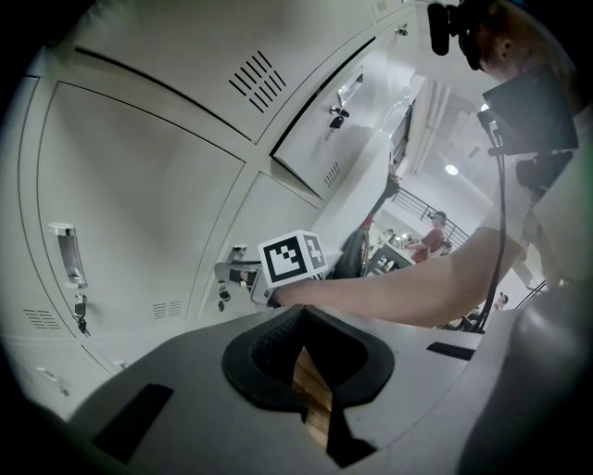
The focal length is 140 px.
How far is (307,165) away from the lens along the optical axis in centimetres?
26.4

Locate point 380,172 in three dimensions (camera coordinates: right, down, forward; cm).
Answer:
(35.4, -29.0, 53.6)

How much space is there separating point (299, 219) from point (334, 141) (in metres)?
0.221

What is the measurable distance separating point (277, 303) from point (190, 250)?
17.4cm

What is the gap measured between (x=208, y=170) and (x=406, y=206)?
6654 millimetres

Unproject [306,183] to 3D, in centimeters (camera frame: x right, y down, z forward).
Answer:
(1.4, -12.2, 30.1)

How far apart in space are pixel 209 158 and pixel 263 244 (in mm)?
138

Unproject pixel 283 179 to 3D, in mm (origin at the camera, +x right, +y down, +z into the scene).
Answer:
(-33, -116, 266)

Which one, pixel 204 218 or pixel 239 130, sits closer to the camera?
pixel 239 130

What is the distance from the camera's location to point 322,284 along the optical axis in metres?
0.194

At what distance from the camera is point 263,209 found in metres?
0.278

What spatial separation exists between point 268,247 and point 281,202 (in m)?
0.144

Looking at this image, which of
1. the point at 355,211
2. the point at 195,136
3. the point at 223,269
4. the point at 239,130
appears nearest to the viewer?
the point at 195,136

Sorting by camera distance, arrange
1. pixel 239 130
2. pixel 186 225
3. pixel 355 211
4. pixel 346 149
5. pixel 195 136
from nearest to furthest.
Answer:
pixel 195 136 → pixel 239 130 → pixel 186 225 → pixel 346 149 → pixel 355 211

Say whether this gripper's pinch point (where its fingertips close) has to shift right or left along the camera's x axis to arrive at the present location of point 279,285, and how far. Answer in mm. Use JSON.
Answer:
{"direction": "left", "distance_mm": 35}

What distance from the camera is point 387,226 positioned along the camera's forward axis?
17.089 feet

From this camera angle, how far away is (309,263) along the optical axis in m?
0.178

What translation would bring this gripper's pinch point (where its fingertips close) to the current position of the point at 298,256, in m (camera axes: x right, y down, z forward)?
(-0.009, -0.029, 0.072)

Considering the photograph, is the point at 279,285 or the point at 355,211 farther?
the point at 355,211

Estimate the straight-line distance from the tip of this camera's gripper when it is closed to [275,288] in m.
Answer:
0.087

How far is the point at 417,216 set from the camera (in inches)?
184.32

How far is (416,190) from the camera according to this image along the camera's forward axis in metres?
4.557

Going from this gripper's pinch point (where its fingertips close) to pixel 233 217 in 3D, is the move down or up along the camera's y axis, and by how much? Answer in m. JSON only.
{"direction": "up", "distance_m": 0.090}

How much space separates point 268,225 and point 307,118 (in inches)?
9.07

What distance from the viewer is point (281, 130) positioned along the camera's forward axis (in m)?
0.193

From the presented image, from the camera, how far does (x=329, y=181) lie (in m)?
0.382
